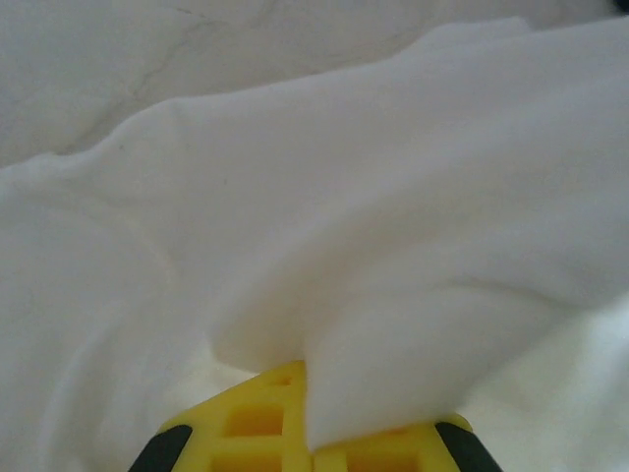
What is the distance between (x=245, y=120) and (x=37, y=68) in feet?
0.380

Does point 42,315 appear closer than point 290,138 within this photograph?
Yes

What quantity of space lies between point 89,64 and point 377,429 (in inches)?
9.33

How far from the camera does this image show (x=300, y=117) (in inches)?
8.46

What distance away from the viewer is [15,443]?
15.3 centimetres

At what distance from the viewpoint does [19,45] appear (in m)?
0.210

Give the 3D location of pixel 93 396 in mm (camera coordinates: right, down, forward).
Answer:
(-91, 67, 161)

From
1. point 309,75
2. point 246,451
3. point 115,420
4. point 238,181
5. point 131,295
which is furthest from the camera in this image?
point 309,75

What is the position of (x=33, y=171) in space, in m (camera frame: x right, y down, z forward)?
(-0.136, -0.032, 0.189)

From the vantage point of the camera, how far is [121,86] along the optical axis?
21.2cm

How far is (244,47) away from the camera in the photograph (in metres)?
0.232

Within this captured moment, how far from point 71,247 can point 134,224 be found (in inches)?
1.20

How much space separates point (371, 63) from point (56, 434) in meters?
0.252

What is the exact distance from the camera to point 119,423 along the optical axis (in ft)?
0.520

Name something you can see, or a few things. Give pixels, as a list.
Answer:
- cloth (394, 246)

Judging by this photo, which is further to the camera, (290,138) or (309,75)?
(309,75)

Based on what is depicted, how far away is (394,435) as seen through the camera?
0.062 m

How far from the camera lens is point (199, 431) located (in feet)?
0.204
